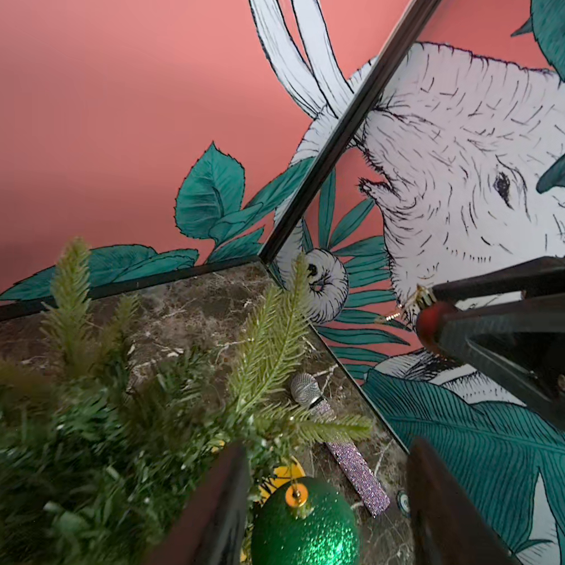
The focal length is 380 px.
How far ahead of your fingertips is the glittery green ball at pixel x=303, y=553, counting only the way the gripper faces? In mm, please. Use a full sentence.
The forward offset of the glittery green ball at pixel x=303, y=553 from the gripper's fingertips along the gripper's pointing direction is 36 mm.

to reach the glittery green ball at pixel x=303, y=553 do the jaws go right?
no

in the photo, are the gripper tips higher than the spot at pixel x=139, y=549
Yes.

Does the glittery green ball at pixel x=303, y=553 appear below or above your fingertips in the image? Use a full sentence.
The glittery green ball at pixel x=303, y=553 appears below the fingertips in the image.

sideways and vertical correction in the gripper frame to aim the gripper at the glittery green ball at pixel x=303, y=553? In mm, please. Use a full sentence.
Aligning the claw with the glittery green ball at pixel x=303, y=553 in the end effector's frame takes 11 mm to the left and 117 mm down.

